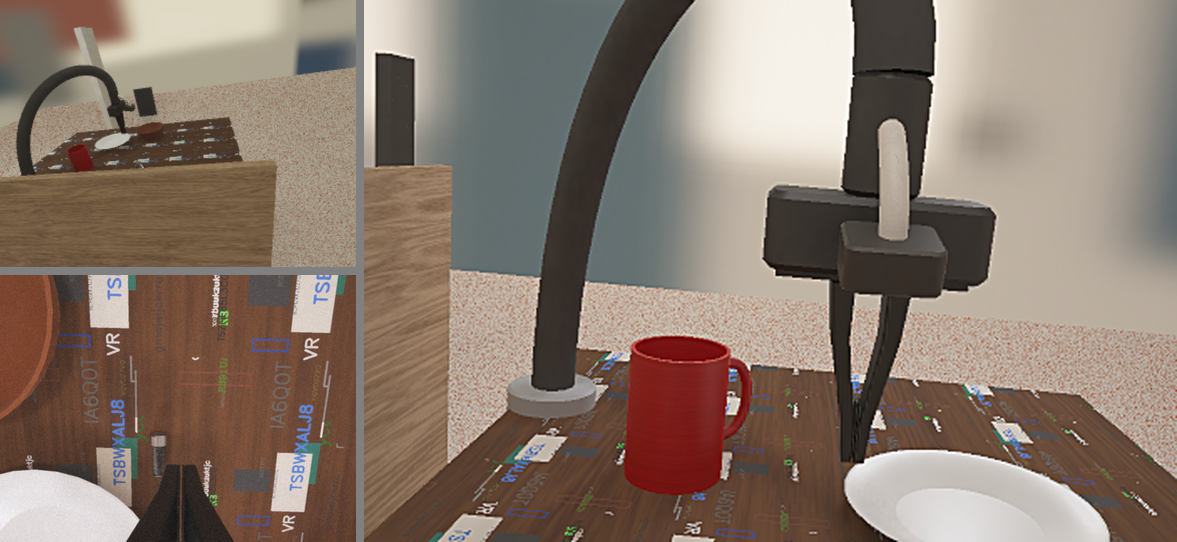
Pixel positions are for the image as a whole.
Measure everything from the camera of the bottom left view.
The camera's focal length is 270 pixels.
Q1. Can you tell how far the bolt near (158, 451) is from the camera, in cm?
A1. 22.3 centimetres

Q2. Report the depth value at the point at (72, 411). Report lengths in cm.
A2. 22.9 centimetres

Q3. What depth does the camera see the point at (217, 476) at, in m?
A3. 0.240 metres

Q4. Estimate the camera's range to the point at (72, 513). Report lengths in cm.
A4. 24.7 centimetres

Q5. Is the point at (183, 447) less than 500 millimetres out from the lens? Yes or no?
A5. Yes

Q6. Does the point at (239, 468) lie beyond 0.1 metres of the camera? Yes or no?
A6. Yes

